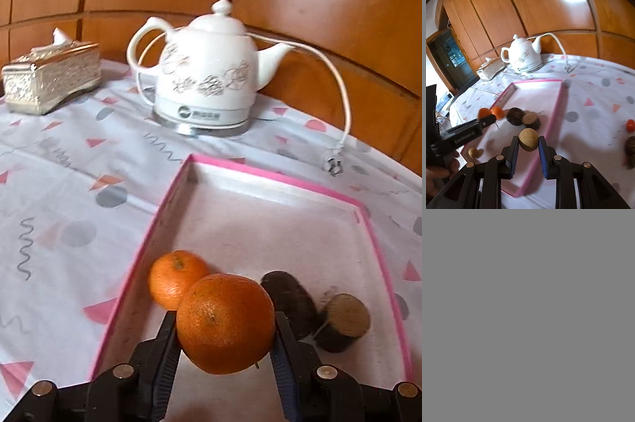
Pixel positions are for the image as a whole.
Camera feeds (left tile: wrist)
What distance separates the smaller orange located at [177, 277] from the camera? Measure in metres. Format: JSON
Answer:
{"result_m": 0.151}
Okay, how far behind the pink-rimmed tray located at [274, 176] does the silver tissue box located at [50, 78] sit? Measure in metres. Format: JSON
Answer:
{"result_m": 0.092}
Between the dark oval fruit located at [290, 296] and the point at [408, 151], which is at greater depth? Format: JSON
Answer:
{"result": "point at [408, 151]"}
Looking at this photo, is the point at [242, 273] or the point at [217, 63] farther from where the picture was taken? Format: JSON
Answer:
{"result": "point at [217, 63]"}
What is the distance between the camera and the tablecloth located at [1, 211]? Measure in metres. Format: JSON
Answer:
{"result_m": 0.211}
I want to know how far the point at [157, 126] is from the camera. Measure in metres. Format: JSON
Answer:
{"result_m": 0.372}
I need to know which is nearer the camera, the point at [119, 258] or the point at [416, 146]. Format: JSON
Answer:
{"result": "point at [119, 258]"}
